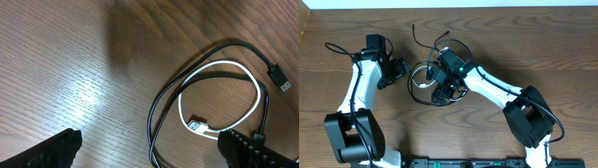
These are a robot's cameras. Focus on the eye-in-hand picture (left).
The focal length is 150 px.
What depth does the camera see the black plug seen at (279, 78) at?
It's roughly 0.198 m from the lens.
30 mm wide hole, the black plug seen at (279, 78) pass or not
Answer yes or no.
Yes
